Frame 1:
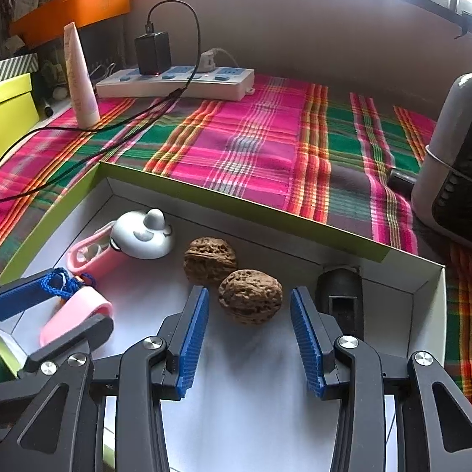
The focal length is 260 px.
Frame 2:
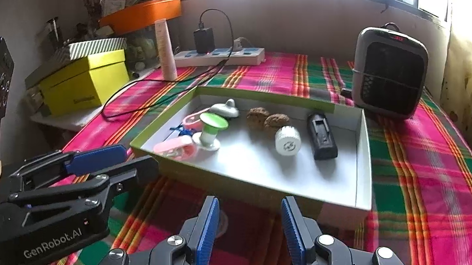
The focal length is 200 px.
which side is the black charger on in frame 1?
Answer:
left
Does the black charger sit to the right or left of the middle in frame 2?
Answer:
right
